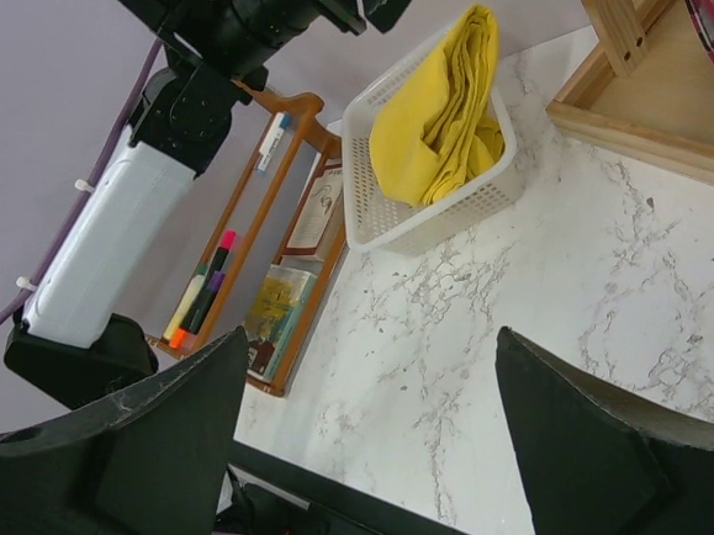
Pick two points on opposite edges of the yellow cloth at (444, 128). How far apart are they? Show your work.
Actual size ~ 22.5 cm
Endpoints: (386, 195), (495, 71)
Size in pixels = sqrt((495 - 386)**2 + (195 - 71)**2) = 165 px
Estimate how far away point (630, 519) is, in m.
0.071
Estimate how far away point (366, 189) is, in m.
0.773
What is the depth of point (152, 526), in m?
0.085
